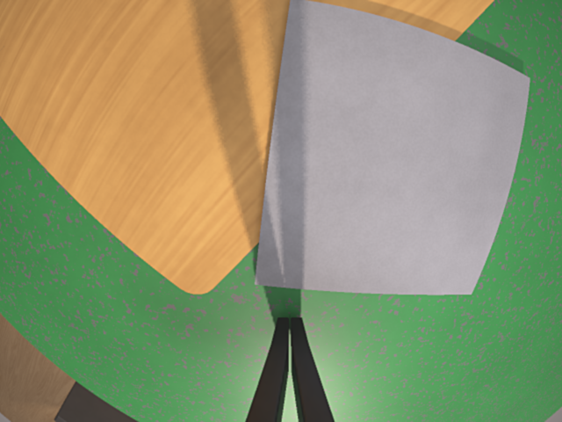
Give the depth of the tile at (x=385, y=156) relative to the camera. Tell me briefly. It's 93 millimeters away.
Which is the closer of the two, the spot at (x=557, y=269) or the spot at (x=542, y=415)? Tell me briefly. The spot at (x=557, y=269) is the nearer one.
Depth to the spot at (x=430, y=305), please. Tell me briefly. The depth is 120 millimeters.
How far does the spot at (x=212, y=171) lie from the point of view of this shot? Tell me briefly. That's 97 millimeters.
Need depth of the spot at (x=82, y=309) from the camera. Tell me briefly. Somewhere near 119 millimeters.
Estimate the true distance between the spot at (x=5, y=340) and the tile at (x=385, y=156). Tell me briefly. 2308 millimeters or so.
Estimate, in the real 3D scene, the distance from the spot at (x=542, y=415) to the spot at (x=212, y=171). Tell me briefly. approx 489 millimeters
